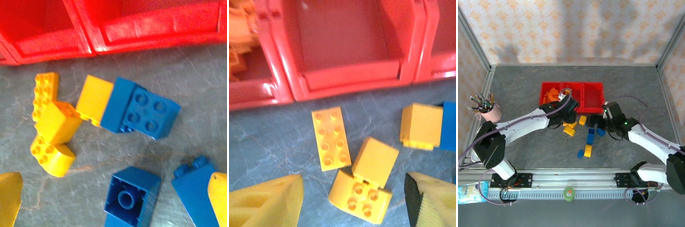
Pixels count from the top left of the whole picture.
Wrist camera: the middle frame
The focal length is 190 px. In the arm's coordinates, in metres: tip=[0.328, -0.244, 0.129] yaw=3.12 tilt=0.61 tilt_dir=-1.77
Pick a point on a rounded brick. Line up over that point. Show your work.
Rounded brick: at (359, 200)
Where the gripper would land: (342, 162)
Error right in the image ≈ 0.016 m
Error up in the image ≈ -0.037 m
Image right, in the arm's axes = (cos(yaw), sin(yaw)) = (cos(3.12), sin(3.12)) = (-1.000, 0.022)
Image up, in the arm's axes = (-sin(yaw), cos(yaw)) = (-0.022, -1.000)
Move = error right · image right + error up · image up = 0.016 · (-1.000, 0.022) + (-0.037) · (-0.022, -1.000) = (-0.015, 0.037) m
Target = tip + move = (0.328, -0.244) + (-0.015, 0.037) = (0.313, -0.207) m
Length of the move = √((-0.015)² + 0.037²) = 0.040 m
Lined up to begin with (within 0.02 m)? 0.040 ≥ 0.02, so no
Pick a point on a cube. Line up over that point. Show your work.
Cube: at (376, 160)
Where the gripper would land: (342, 162)
Error right in the image ≈ 0.031 m
Error up in the image ≈ 0.003 m
Image right, in the arm's axes = (cos(yaw), sin(yaw)) = (cos(3.12), sin(3.12)) = (-1.000, 0.022)
Image up, in the arm's axes = (-sin(yaw), cos(yaw)) = (-0.022, -1.000)
Move = error right · image right + error up · image up = 0.031 · (-1.000, 0.022) + 0.003 · (-0.022, -1.000) = (-0.031, -0.002) m
Target = tip + move = (0.328, -0.244) + (-0.031, -0.002) = (0.297, -0.246) m
Length of the move = √((-0.031)² + (-0.002)²) = 0.031 m
Lined up to begin with (within 0.02 m)? 0.031 ≥ 0.02, so no
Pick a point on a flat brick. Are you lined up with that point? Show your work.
Flat brick: at (331, 138)
Where the gripper would land: (342, 162)
Error right in the image ≈ -0.012 m
Error up in the image ≈ 0.025 m
Image right, in the arm's axes = (cos(yaw), sin(yaw)) = (cos(3.12), sin(3.12)) = (-1.000, 0.022)
Image up, in the arm's axes = (-sin(yaw), cos(yaw)) = (-0.022, -1.000)
Move = error right · image right + error up · image up = -0.012 · (-1.000, 0.022) + 0.025 · (-0.022, -1.000) = (0.011, -0.025) m
Target = tip + move = (0.328, -0.244) + (0.011, -0.025) = (0.339, -0.269) m
Length of the move = √(0.011² + (-0.025)²) = 0.027 m
Lined up (within 0.02 m)? 0.027 ≥ 0.02, so no
